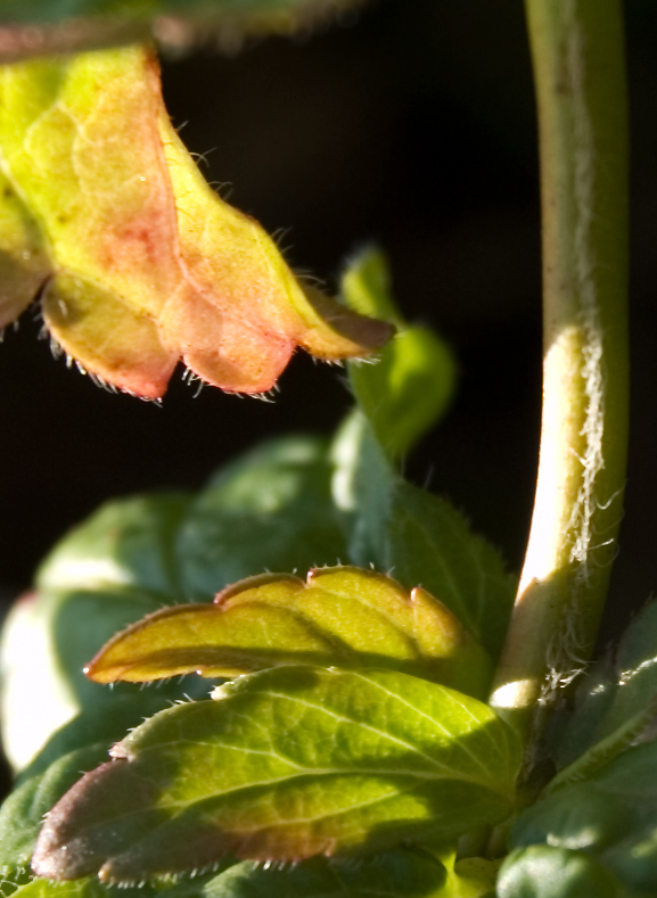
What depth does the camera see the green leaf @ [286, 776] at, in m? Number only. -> 0.058
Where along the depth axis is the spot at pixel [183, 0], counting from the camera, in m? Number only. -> 0.042
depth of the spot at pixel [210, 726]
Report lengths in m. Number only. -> 0.058
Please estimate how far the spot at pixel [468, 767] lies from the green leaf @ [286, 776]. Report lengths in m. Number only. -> 0.006
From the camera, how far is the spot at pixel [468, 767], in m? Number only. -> 0.060
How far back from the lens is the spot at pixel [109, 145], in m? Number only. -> 0.054
